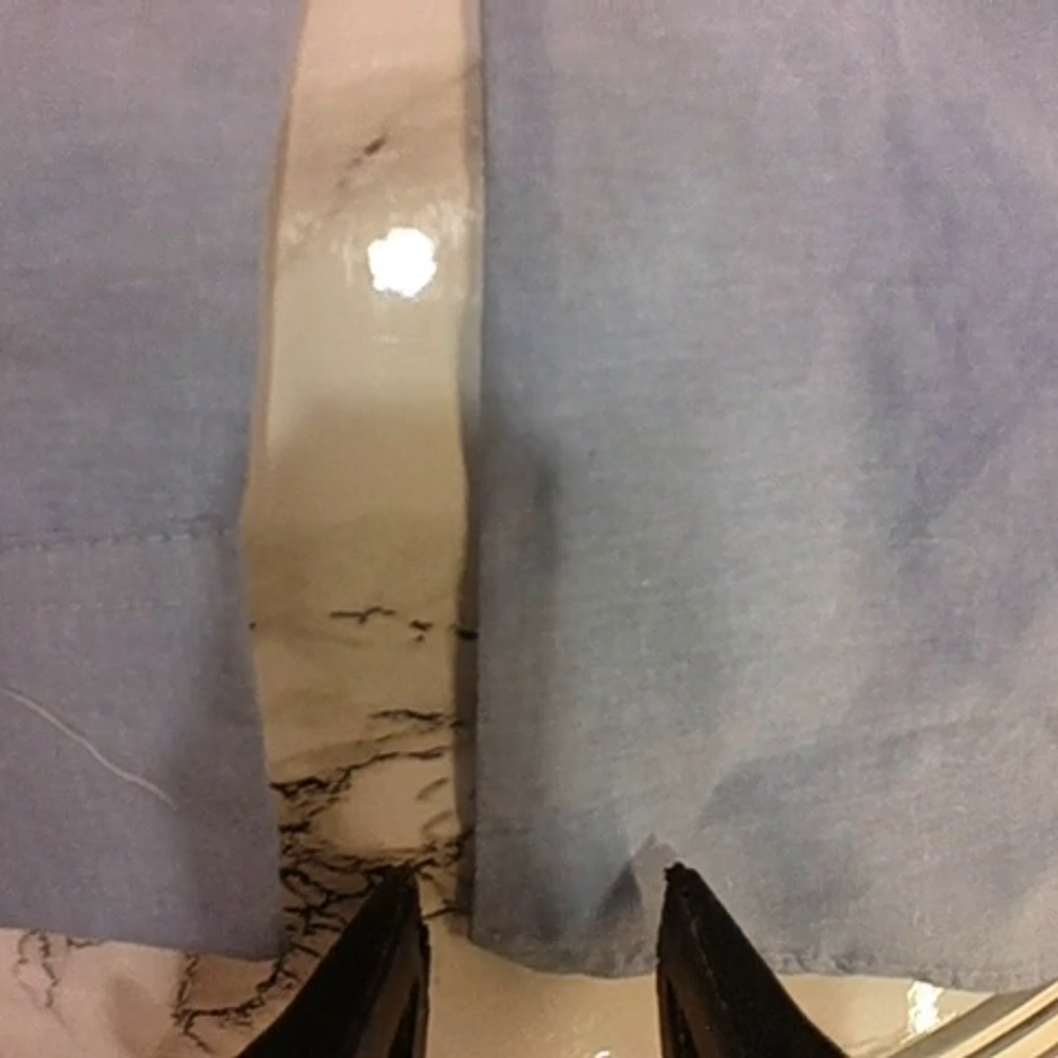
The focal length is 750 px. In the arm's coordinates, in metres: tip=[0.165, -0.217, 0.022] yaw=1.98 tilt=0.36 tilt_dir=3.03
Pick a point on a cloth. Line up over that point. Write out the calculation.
Cloth: pixel (867, 545)
Spot straight below the gripper: (541, 902)
Error right in the image ~ 0.044 m
Error up in the image ~ 0.049 m
Image right, in the arm's axes = (cos(yaw), sin(yaw)) = (cos(1.98), sin(1.98)) = (-0.398, 0.917)
Image up, in the arm's axes = (-sin(yaw), cos(yaw)) = (-0.917, -0.398)
Move = error right * image right + error up * image up = 0.044 * (-0.398, 0.917) + 0.049 * (-0.917, -0.398) = (-0.062, 0.021) m
New position = tip + move = (0.165, -0.217) + (-0.062, 0.021) = (0.103, -0.196) m
Length of the move = sqrt((-0.062)**2 + 0.021**2) = 0.065 m
Lined up already (within 0.02 m)? 0.065 >= 0.02, so no
